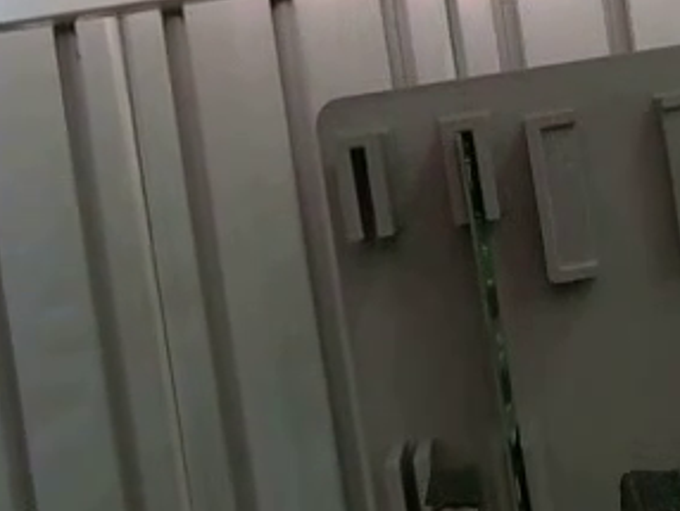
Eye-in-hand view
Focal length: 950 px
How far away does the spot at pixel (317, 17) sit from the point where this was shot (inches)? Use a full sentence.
The spot at pixel (317, 17) lies at roughly 13.4 in from the camera.
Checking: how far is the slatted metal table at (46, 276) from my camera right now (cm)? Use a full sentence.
The camera sees the slatted metal table at (46, 276) at a depth of 36.5 cm.
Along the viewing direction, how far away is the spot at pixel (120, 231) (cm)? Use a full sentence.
Seen from the camera, the spot at pixel (120, 231) lies at a depth of 35.9 cm.
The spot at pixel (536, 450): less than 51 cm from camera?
Yes
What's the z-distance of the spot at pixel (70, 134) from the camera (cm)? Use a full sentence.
In camera coordinates, the spot at pixel (70, 134) has a depth of 35.9 cm.
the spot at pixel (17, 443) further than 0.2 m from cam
Yes
